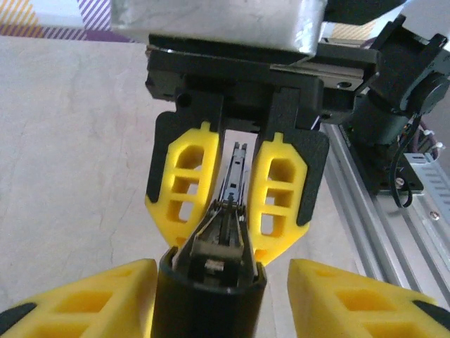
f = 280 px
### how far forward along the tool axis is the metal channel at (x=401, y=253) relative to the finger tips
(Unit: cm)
15.3 cm.

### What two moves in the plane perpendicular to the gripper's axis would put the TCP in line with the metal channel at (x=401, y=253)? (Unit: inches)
Right: 7.5 in, then down: 5.3 in.

